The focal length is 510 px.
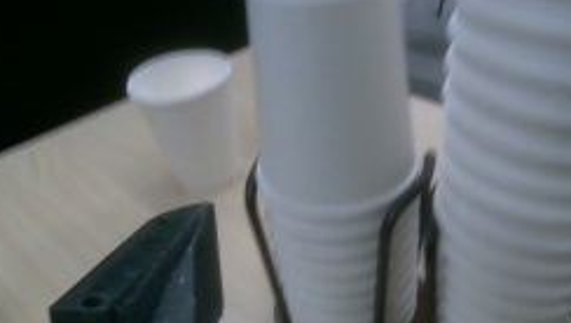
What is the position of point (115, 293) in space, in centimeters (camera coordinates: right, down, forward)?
(-2.1, 1.7, 6.8)

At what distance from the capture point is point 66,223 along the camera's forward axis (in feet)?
1.622

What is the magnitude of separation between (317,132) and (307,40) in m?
0.040

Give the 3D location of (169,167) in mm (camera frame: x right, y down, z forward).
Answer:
(-116, 7, 547)

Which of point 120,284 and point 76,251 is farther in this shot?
point 76,251

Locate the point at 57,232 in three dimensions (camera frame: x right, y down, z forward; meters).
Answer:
(-0.199, 0.064, 0.484)

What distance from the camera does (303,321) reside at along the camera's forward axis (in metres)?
0.314

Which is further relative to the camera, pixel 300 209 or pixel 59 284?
pixel 59 284

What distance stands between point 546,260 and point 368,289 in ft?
0.354

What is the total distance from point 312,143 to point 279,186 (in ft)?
0.121

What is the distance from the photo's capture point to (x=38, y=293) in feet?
1.391

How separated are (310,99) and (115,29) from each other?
2.299 ft

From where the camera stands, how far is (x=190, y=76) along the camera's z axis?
49.5cm

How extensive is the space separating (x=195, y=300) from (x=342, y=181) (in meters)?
0.164

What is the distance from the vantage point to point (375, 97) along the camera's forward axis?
0.736 ft

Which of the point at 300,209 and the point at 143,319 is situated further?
the point at 300,209

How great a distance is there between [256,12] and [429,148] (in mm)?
339

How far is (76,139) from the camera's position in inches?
24.36

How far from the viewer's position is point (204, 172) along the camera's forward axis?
1.596 ft

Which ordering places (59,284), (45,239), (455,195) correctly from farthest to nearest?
(45,239), (59,284), (455,195)

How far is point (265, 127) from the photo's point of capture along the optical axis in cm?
25.1

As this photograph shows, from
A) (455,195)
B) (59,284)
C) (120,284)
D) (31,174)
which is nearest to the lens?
(120,284)

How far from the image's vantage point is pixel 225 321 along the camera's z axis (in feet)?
1.213
